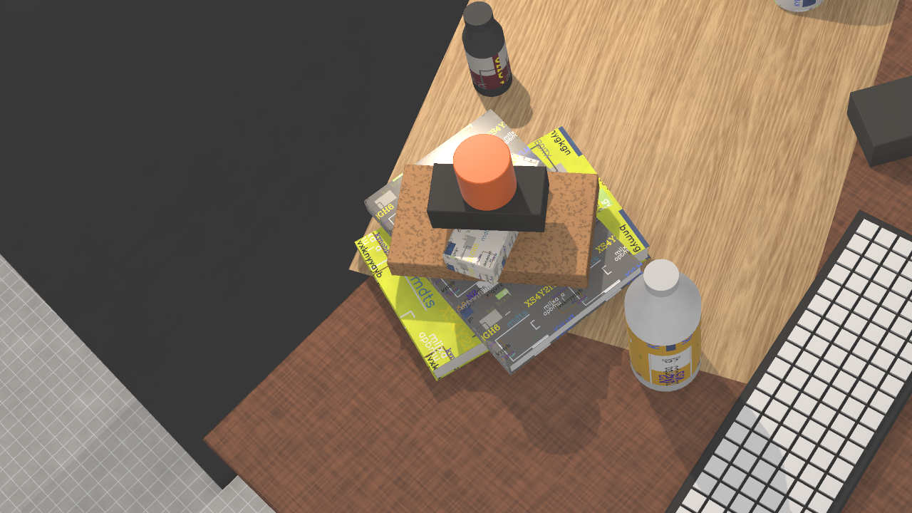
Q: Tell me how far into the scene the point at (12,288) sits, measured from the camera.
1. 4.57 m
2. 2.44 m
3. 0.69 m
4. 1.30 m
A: 2
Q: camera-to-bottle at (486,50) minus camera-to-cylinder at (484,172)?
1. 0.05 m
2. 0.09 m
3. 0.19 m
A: 3
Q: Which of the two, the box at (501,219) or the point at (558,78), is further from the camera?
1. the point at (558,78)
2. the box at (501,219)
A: 1
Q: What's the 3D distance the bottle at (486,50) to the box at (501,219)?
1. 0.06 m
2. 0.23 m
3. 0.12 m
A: 2
